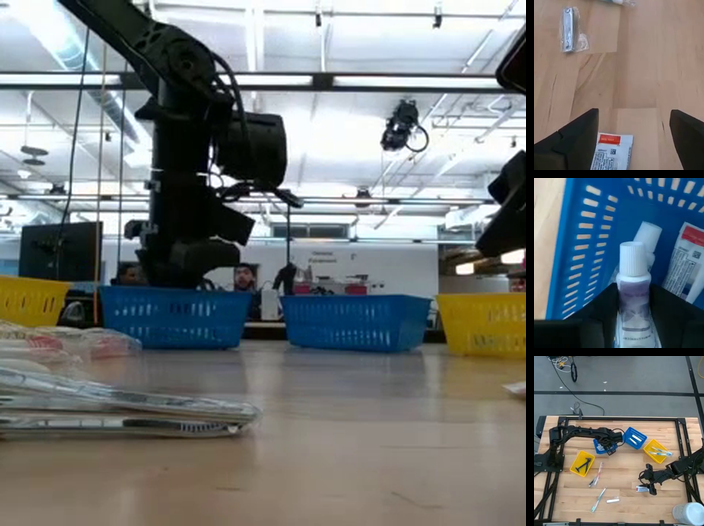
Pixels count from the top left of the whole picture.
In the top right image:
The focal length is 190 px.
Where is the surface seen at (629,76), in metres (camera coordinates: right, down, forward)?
(0.012, -0.009, 0.214)

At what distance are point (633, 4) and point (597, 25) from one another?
0.210 ft

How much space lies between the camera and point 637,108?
0.630 feet

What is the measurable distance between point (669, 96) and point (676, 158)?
2.39 inches

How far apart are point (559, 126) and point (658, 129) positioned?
10.2cm

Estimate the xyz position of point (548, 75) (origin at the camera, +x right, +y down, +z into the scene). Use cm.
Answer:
(-8.9, -1.2, 23.6)

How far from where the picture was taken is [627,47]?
237mm

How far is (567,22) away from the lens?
0.266 meters

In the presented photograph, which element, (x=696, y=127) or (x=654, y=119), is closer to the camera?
(x=696, y=127)

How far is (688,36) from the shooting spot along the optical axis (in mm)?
229

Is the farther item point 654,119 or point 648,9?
point 648,9

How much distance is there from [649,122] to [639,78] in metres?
0.052

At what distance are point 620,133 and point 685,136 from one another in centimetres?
10.4

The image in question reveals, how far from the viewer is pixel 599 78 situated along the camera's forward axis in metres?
0.220

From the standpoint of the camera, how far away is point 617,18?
0.270 m

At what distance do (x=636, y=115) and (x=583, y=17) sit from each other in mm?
181

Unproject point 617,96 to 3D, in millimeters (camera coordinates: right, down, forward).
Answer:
(-1, 12, 203)

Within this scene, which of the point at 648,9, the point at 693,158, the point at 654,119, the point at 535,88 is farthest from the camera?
the point at 648,9

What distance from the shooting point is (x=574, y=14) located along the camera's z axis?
0.277 m

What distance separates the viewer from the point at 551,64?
0.806ft

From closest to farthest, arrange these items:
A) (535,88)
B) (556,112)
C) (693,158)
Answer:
1. (693,158)
2. (556,112)
3. (535,88)

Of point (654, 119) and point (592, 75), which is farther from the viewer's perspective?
point (592, 75)

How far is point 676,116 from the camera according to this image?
3.73 inches
